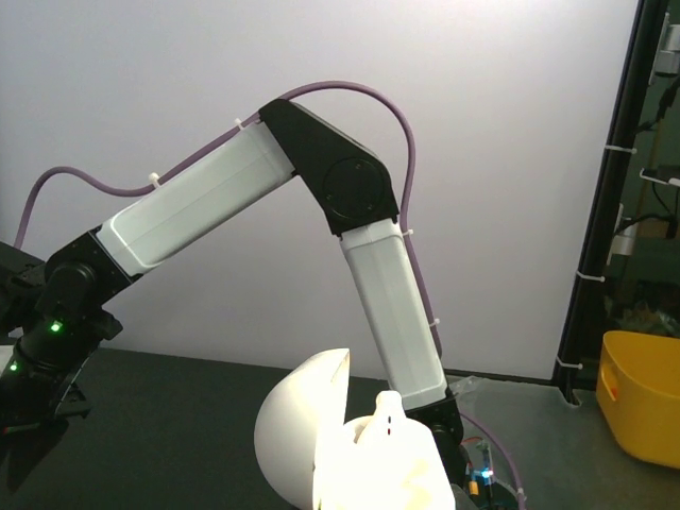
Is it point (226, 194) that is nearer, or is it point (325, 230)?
point (226, 194)

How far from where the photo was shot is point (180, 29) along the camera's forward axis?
0.72 m

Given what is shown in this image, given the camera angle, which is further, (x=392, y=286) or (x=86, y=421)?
(x=86, y=421)

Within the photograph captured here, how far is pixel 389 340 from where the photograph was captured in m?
0.42

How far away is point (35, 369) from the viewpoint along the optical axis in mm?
435

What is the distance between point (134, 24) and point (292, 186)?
0.33 meters

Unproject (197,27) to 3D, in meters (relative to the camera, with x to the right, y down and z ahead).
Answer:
(-0.213, -0.342, 0.716)

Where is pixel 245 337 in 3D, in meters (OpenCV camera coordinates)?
(-0.164, 0.145, 0.834)

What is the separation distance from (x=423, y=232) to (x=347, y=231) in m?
0.39

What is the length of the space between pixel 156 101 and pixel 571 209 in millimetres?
682

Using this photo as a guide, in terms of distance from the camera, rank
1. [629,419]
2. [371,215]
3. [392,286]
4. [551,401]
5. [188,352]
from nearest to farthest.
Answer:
[371,215]
[392,286]
[629,419]
[551,401]
[188,352]

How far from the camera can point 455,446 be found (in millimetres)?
451

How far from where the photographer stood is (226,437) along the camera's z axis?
613mm

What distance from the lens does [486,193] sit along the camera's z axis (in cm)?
73.0

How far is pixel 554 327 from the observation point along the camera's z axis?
772 mm

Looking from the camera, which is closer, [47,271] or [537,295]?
[47,271]

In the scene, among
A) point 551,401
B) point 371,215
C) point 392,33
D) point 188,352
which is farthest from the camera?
point 188,352

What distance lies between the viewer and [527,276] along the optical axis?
29.74 inches

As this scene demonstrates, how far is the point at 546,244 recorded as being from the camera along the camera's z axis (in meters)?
0.74

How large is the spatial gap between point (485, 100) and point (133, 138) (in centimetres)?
55.9

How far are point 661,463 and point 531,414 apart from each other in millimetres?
180

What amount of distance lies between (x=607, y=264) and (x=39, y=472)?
815 millimetres

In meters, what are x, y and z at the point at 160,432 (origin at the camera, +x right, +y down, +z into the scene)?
(-0.228, 0.229, 0.613)
